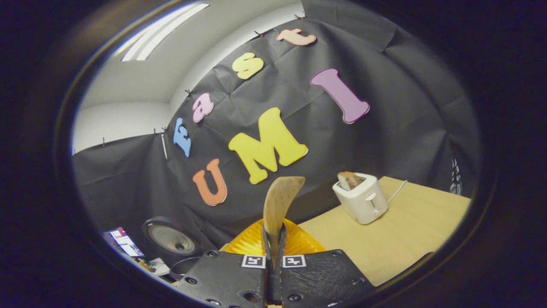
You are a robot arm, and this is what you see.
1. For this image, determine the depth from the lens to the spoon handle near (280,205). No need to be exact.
5 in
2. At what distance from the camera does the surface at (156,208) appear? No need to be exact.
33 in
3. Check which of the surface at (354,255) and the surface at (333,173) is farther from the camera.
the surface at (333,173)
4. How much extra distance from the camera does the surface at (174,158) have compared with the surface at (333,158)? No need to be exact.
20 in
